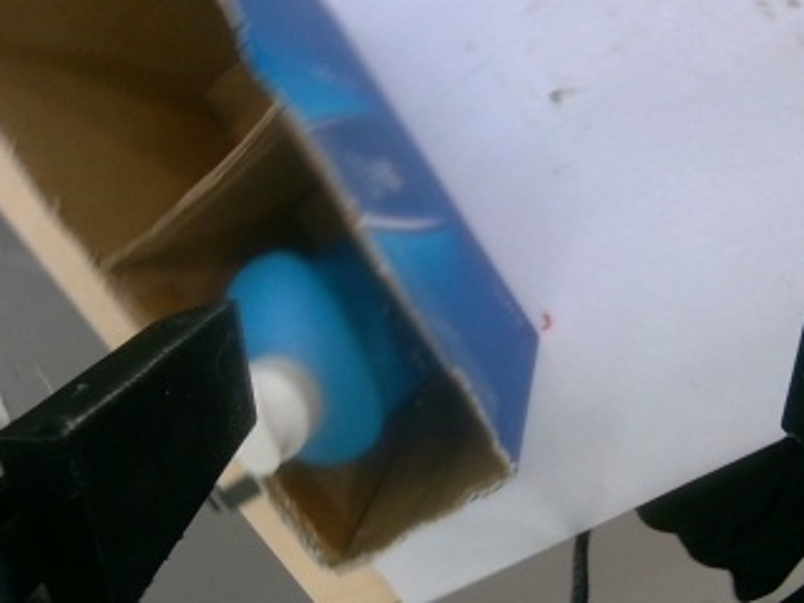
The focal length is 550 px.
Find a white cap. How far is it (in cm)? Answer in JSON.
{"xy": [287, 393], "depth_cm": 16.9}
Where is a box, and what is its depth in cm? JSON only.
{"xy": [249, 152], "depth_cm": 19.0}
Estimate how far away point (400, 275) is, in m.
0.191
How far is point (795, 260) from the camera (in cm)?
31.3
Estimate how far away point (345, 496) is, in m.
0.247
